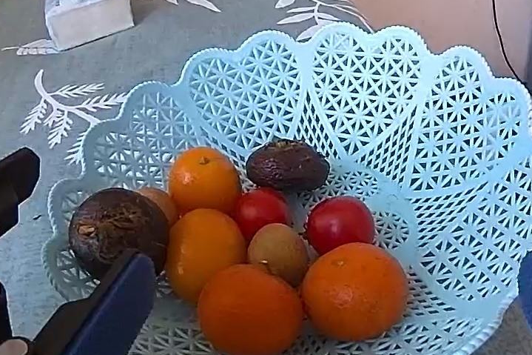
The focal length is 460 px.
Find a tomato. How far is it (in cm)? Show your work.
Pixel: (339, 221)
Endpoints: (305, 230), (372, 215)
Size in pixels = √((372 − 305)² + (230 − 215)²) = 69 px
True size ≈ 2.9 cm
Depth = focal length × true size ÷ size in pixels = 460 × 2.9 ÷ 69 = 19.3 cm
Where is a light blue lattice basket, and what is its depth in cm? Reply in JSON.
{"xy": [417, 133], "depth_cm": 23.9}
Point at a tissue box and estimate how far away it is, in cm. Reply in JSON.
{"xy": [88, 7], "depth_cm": 41.4}
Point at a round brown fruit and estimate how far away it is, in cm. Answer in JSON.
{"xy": [113, 221], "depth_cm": 16.4}
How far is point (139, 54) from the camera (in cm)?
39.9
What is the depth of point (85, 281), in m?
0.153
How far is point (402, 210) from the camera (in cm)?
21.8
